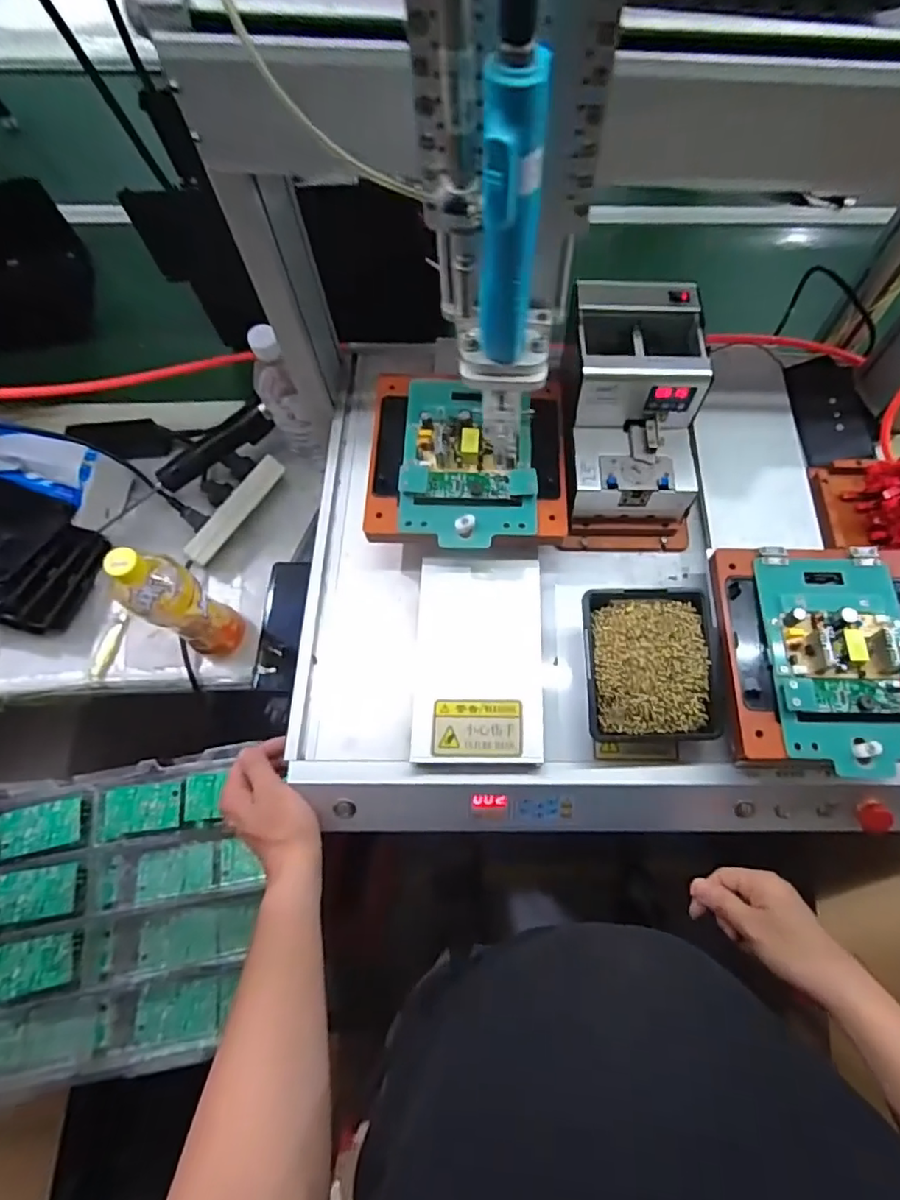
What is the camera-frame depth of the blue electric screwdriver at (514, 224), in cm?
33.7
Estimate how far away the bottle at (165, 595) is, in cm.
63.3
